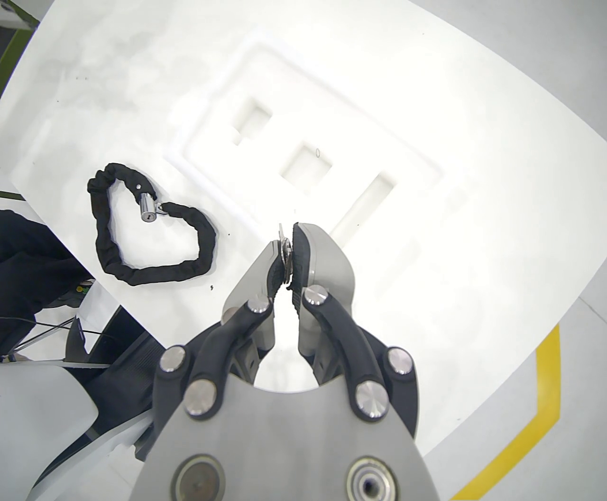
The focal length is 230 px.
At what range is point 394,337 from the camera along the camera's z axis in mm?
291

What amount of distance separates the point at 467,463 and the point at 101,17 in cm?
160.8

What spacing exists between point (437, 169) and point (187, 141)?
0.32 m

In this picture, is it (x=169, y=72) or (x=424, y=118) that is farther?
(x=169, y=72)

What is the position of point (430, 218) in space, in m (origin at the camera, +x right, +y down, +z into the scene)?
(0.167, -0.029, 0.275)

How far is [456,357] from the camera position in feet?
0.91

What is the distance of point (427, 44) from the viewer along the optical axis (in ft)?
0.88

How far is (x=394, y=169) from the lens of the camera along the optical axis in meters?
0.25

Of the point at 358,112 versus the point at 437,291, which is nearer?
the point at 358,112

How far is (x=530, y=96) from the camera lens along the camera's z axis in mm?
248

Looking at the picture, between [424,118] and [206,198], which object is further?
[206,198]

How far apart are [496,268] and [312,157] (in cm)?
26.5

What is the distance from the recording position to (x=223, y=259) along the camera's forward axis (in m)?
0.33

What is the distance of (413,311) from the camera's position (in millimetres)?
285

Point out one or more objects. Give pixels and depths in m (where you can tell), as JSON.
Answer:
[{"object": "key", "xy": [284, 244]}, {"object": "keyhole", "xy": [149, 218], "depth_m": 0.301}]

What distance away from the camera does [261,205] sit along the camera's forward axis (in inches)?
10.89

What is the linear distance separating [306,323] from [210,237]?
25.7 cm

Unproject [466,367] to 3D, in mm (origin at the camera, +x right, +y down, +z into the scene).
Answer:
(221, 162, 277)
